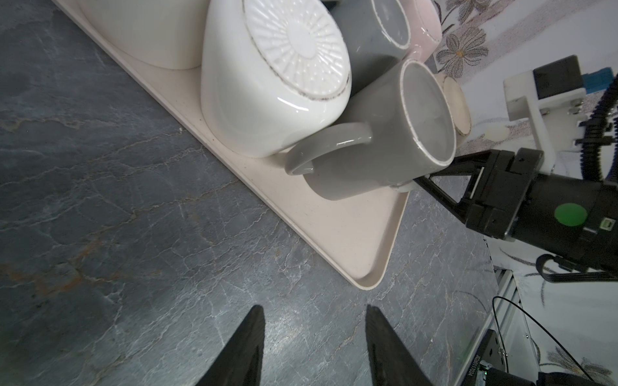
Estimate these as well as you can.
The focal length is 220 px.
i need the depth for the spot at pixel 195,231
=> 6.1 in from the camera.
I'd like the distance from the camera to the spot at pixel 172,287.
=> I'd say 5.6 in.
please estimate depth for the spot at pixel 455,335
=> Close to 13.1 in.
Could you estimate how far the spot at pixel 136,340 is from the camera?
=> About 5.1 in from the camera.
